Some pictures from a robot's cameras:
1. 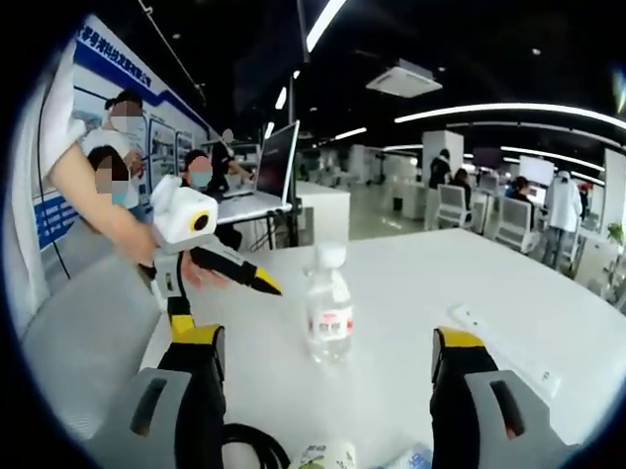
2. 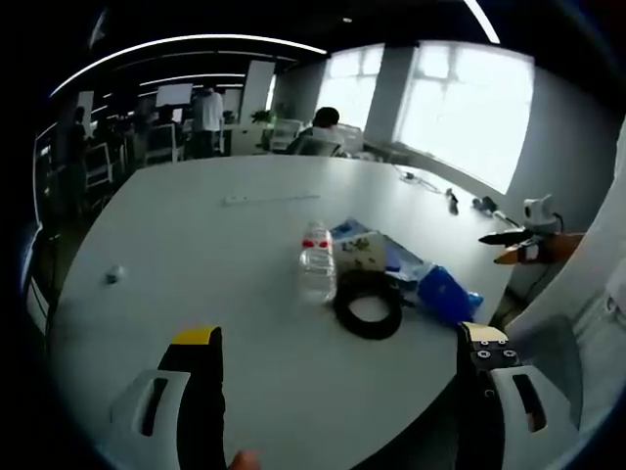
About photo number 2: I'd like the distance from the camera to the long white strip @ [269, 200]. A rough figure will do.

22 inches.

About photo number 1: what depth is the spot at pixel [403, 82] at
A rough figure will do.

92 inches.

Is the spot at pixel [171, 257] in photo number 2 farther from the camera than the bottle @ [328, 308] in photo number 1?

Yes.

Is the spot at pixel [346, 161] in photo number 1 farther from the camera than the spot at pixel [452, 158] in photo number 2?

Yes.

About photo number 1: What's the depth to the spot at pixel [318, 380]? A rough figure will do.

9 inches.

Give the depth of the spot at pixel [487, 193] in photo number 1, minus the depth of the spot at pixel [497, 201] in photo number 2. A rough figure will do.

31 inches.

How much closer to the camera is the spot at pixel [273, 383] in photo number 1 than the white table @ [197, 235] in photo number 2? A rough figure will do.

5 inches.

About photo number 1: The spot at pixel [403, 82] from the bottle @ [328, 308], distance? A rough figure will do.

137 inches.

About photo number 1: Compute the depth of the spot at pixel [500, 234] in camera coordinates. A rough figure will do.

70 inches.

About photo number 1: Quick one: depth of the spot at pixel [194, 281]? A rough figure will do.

11 inches.

